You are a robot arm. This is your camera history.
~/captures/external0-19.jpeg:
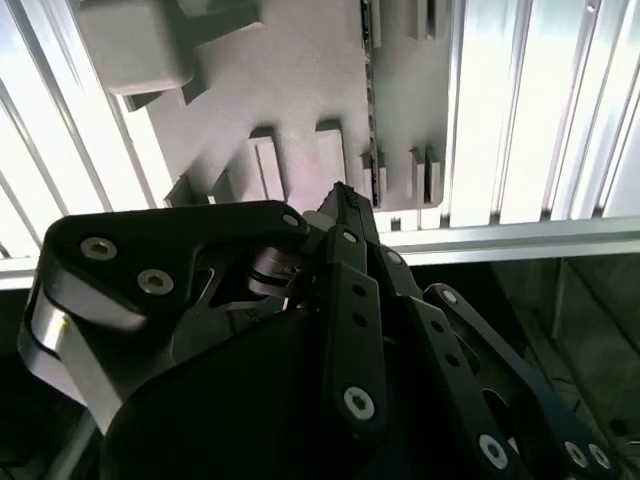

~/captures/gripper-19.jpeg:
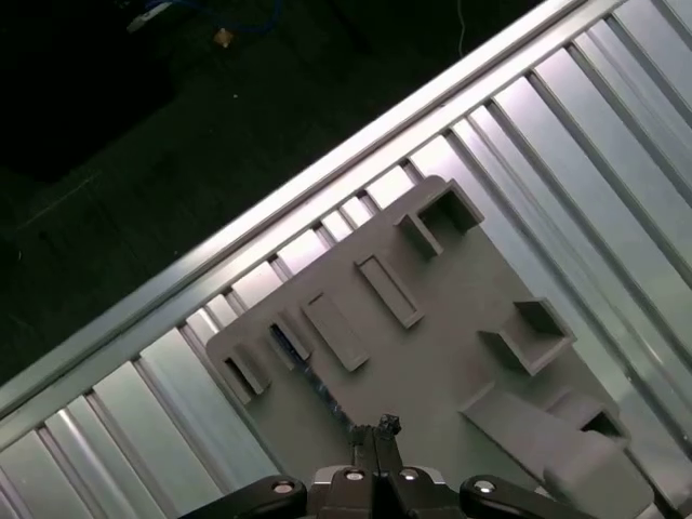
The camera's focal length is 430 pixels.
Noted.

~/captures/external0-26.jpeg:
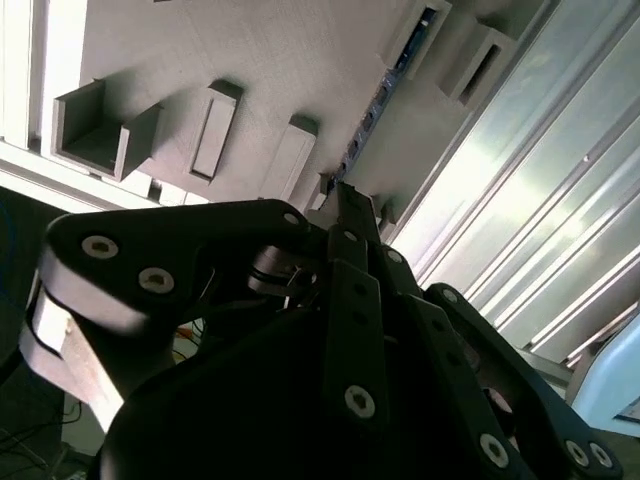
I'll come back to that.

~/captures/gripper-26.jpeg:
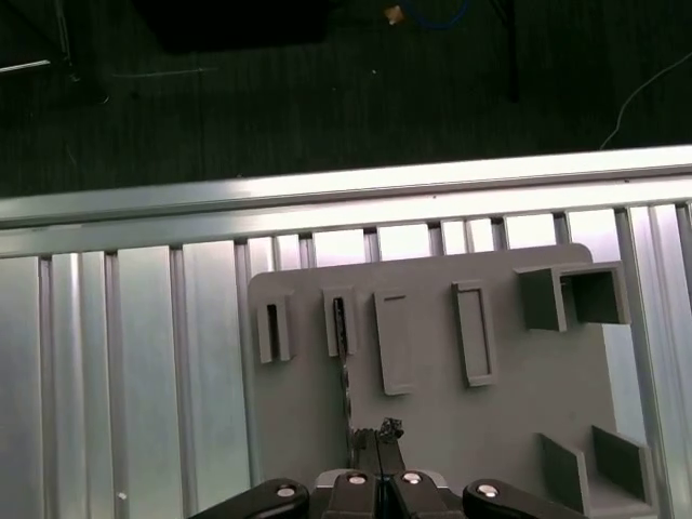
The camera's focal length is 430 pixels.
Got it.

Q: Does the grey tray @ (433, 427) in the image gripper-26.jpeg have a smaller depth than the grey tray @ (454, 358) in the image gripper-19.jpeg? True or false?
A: true
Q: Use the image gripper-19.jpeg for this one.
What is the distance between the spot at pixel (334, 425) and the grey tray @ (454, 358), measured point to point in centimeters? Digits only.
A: 9.4
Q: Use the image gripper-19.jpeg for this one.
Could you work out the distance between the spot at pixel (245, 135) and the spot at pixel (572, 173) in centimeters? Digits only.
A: 95.8
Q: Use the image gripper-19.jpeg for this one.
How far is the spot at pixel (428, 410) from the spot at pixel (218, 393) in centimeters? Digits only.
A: 14.6
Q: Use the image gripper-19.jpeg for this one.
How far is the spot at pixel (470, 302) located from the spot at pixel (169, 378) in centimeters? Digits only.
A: 21.8
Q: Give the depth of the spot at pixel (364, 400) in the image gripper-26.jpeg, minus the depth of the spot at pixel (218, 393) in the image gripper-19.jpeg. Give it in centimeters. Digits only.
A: -5.1
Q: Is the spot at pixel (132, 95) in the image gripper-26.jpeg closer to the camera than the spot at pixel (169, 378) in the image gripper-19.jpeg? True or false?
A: false
